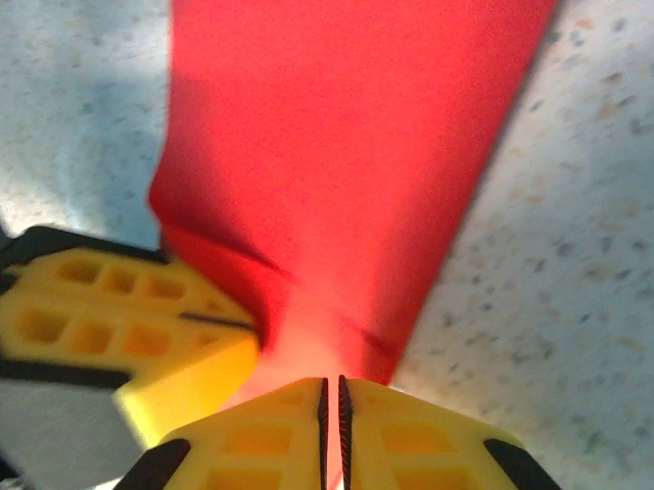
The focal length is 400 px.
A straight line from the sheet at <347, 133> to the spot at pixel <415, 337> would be 4.9 cm long.
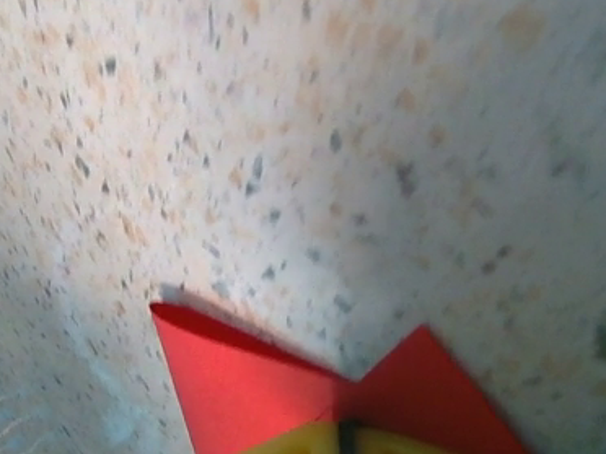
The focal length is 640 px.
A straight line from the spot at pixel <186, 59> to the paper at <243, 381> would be 5.3 cm long.
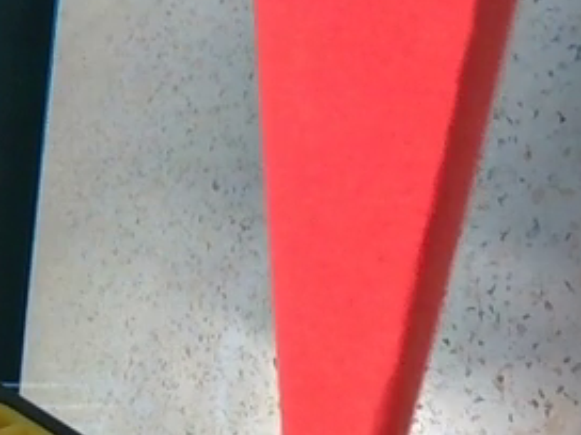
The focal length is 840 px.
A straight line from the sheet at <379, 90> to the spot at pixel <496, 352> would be 17.5 cm long.
